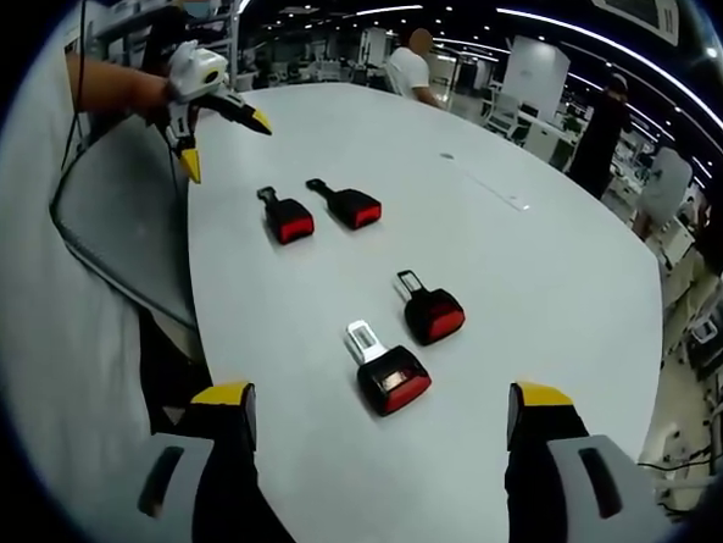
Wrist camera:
**Question:** Distance of the point at [378, 173] relative to the point at [435, 203]? Use cm. Round it. Say it as you would aloud.
**Answer:** Fourteen centimetres

**Question:** How far does the camera sit from the point at [539, 338]? Use cm. Round it. Say it as you would aloud.
**Answer:** Twenty-seven centimetres

**Question:** The point at [355, 262] — depth? Use cm. Round it. Say it as you would aloud.
**Answer:** Thirty-three centimetres

**Question:** Depth to the point at [435, 203], please. Use cm. Round it. Say it as you would aloud.
**Answer:** Forty-six centimetres

**Question:** Say how much deeper the point at [505, 103] sits than the point at [378, 173]. Use cm. Round it. Say it as you would aloud.
**Answer:** Two hundred three centimetres

**Question:** The point at [374, 100] or the point at [221, 142], farther from camera?
**Answer:** The point at [374, 100]

